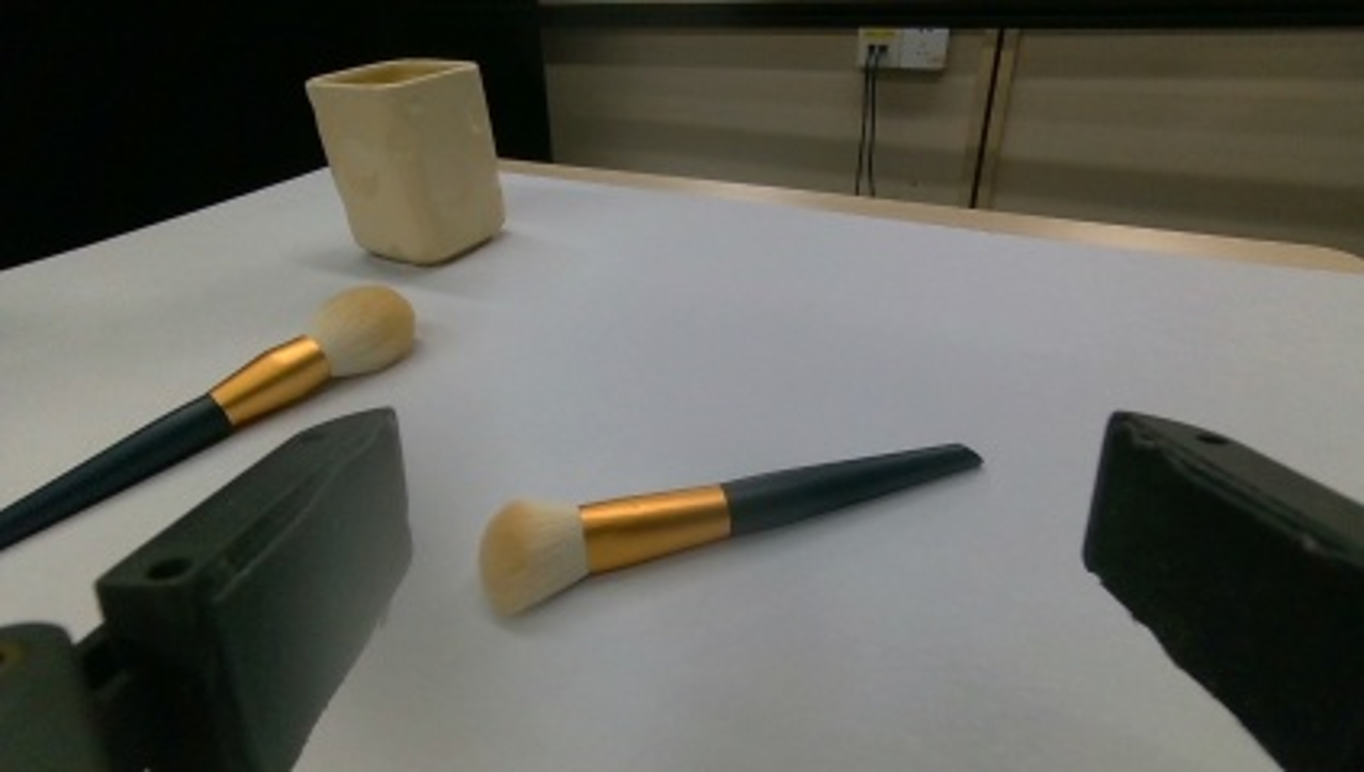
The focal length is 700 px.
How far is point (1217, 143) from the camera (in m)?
1.241
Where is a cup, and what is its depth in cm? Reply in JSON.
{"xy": [400, 110], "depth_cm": 38.6}
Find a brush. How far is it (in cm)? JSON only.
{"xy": [551, 542], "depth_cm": 20.3}
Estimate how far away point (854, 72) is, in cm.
142.1
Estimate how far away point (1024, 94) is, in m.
1.336
